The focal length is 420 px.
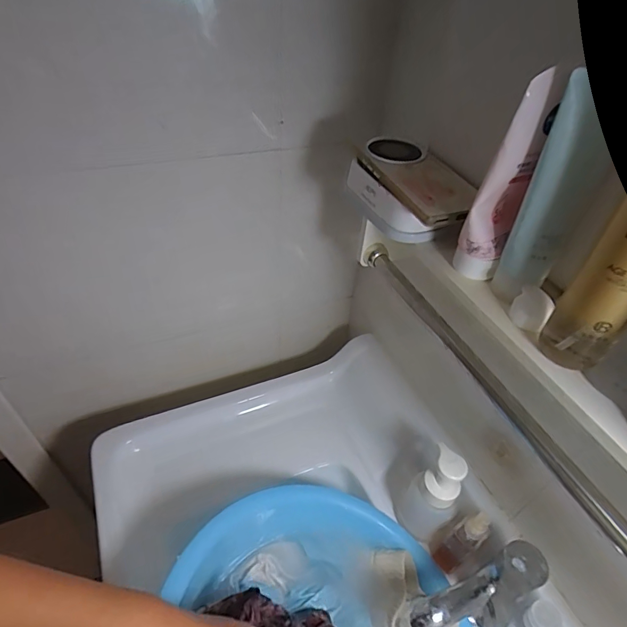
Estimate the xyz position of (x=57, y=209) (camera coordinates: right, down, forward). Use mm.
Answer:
(-295, -120, 488)

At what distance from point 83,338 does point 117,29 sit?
1.385ft

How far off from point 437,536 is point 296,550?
18.8 centimetres

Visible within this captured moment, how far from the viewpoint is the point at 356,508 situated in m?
0.56

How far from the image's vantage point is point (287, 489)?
0.55m

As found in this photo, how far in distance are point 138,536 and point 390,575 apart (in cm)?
33.7

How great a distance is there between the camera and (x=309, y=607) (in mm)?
502

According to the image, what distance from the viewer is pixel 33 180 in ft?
1.53

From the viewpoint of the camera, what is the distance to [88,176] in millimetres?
482

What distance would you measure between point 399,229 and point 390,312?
17.50 inches

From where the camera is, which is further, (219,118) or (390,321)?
(390,321)

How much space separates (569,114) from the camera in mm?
257

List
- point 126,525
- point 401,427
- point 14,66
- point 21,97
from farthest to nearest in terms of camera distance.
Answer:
point 401,427, point 126,525, point 21,97, point 14,66

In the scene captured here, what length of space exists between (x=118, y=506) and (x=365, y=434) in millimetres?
375

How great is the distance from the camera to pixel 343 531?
1.825 feet

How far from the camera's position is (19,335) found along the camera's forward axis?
1.977 ft

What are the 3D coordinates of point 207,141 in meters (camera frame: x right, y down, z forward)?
(-0.130, -0.212, 0.518)

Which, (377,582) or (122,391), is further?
(122,391)

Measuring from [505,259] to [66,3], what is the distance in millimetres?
407

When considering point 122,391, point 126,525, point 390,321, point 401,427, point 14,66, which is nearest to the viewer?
point 14,66

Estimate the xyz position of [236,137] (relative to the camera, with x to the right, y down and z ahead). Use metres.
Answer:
(-0.097, -0.221, 0.528)

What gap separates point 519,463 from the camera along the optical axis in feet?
1.58

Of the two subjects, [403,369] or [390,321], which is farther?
[390,321]
